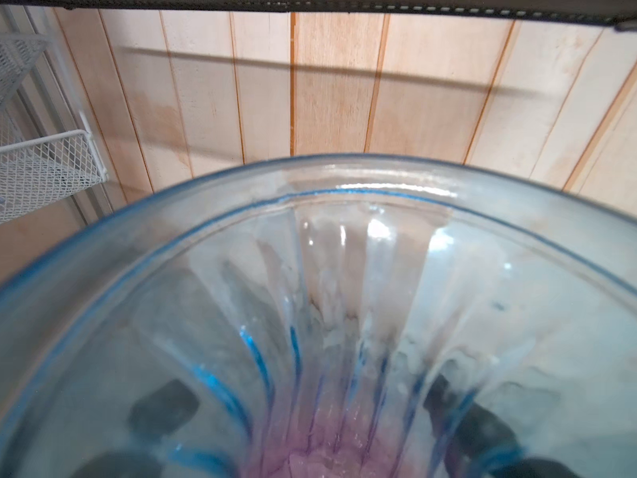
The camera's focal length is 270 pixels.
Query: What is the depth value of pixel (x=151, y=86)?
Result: approx. 26.1 centimetres
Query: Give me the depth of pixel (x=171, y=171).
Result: approx. 30.4 centimetres
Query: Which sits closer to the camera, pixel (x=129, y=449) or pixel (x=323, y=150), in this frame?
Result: pixel (x=129, y=449)
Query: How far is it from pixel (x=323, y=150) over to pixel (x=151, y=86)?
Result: approx. 18.3 centimetres
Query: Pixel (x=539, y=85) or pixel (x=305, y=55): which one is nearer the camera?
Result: pixel (x=539, y=85)
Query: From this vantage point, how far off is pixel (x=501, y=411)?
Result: approx. 9.2 centimetres
